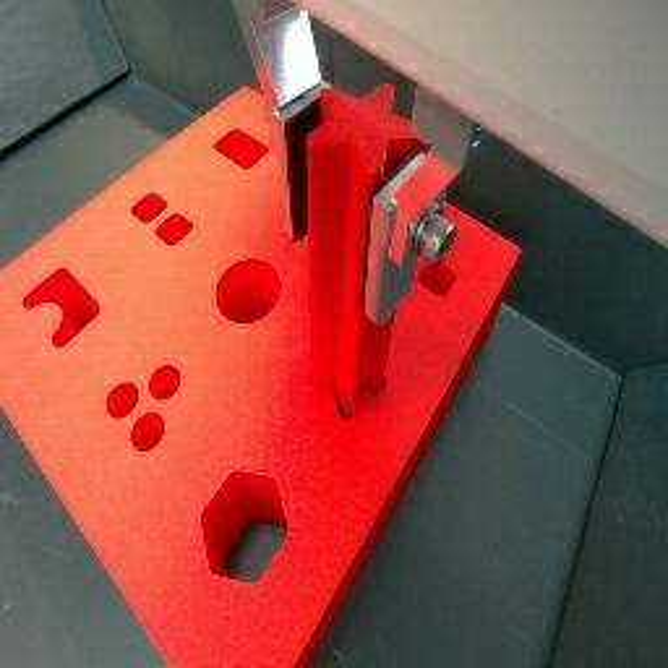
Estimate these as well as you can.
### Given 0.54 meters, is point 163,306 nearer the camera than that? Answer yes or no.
yes

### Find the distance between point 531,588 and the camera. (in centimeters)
Estimated at 20.7 centimeters.

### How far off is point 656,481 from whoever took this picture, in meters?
Looks like 0.207 meters.

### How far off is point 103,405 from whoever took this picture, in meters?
About 0.193 meters from the camera.

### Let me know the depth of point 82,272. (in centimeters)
Depth: 23.4 centimeters.

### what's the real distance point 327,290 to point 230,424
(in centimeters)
Best guess: 7.2 centimeters.

